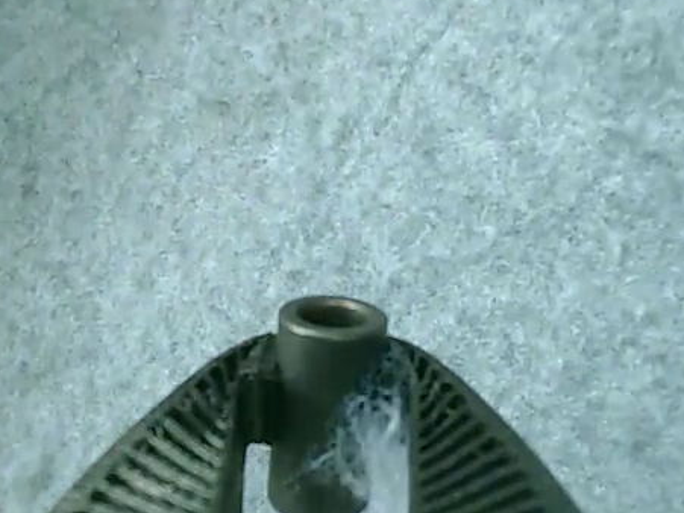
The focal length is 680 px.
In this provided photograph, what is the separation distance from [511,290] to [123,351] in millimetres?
116

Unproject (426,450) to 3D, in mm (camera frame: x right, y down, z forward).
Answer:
(12, 27, 98)

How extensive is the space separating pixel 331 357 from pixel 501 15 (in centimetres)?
11.5

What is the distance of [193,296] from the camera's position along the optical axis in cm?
20.3

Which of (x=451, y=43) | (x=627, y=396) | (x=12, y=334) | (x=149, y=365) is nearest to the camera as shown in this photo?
(x=627, y=396)

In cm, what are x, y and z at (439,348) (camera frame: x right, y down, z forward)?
(2.5, 2.3, 17.4)

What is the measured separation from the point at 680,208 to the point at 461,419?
8.9 centimetres

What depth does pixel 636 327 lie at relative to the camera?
158 mm

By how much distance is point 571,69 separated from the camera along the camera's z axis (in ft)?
0.556

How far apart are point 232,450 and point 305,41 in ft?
0.443

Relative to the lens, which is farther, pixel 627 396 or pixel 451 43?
pixel 451 43

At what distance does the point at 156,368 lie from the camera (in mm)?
204

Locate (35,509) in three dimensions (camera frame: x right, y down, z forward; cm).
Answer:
(-9.2, 7.6, 21.4)

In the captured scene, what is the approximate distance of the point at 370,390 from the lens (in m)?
0.110

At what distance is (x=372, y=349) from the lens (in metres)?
0.110

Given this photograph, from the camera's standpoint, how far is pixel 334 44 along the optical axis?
7.68 inches

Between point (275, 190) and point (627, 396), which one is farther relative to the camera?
point (275, 190)

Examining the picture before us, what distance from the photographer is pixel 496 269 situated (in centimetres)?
17.1

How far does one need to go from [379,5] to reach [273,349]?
116mm

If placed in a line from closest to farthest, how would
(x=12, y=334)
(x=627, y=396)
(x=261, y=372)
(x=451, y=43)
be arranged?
1. (x=261, y=372)
2. (x=627, y=396)
3. (x=451, y=43)
4. (x=12, y=334)

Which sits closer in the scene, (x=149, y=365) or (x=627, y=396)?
(x=627, y=396)

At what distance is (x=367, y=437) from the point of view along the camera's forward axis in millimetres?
111

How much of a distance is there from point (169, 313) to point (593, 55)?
137 mm
